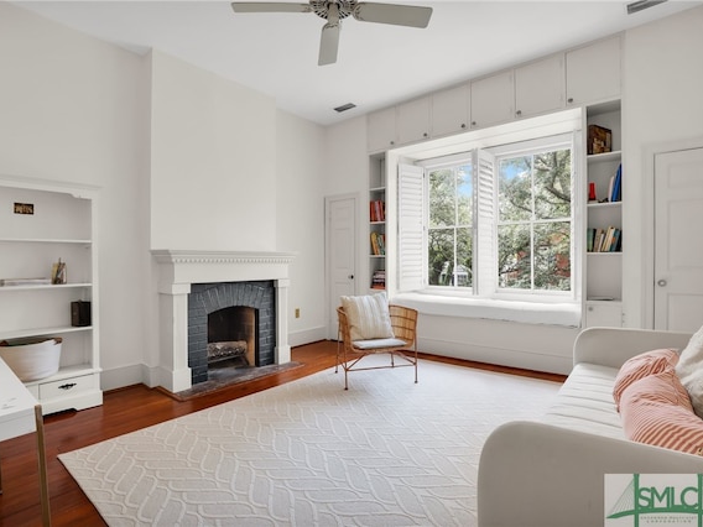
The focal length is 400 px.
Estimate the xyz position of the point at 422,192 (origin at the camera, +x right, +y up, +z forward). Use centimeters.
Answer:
(91, 92, 514)

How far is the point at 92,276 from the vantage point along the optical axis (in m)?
2.93

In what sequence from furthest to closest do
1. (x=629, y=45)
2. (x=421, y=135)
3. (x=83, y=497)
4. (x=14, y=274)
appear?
(x=421, y=135) → (x=629, y=45) → (x=14, y=274) → (x=83, y=497)

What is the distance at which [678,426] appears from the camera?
1154 mm

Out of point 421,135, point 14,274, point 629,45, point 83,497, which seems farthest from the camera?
point 421,135

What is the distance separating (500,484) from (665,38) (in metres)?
3.74

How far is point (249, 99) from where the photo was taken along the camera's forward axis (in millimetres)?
4134

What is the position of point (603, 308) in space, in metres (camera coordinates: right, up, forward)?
(2.16, -0.39, 3.50)

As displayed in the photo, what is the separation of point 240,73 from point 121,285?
2.29 m

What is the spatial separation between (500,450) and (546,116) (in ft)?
11.7

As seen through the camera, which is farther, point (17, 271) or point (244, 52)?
point (244, 52)

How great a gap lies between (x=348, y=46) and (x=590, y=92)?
213cm

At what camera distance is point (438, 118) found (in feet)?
14.4

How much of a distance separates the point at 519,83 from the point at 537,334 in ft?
7.94

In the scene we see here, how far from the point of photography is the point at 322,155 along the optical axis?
540 centimetres

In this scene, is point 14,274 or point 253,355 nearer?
point 14,274

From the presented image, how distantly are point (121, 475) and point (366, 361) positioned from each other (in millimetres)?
2589

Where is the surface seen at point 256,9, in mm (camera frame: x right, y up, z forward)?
(-536, 1432, 2208)

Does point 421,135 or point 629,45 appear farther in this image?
point 421,135

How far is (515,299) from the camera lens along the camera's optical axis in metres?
4.42

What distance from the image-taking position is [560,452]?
1007 millimetres

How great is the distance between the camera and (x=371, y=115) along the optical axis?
4972mm

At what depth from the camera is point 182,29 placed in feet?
10.1
